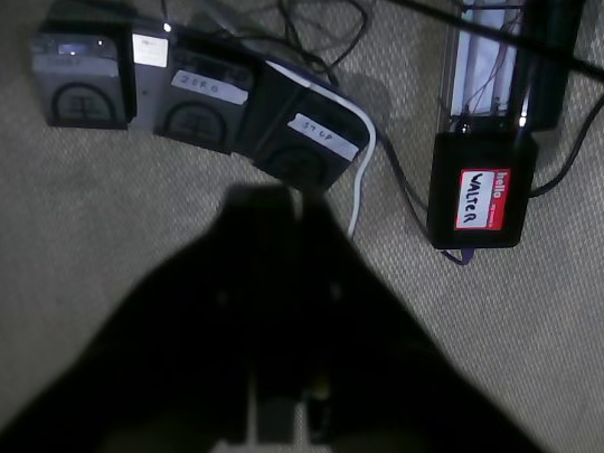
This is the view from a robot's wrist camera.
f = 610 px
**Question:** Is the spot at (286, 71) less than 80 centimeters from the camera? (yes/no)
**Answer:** yes

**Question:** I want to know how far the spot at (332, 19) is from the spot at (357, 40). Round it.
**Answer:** That's roughly 3 centimeters.

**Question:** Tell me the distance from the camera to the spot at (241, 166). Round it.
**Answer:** It's roughly 68 centimeters from the lens.

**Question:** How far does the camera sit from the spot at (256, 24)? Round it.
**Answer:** Approximately 62 centimeters.

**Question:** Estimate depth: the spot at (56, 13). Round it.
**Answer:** It's 60 centimeters away.

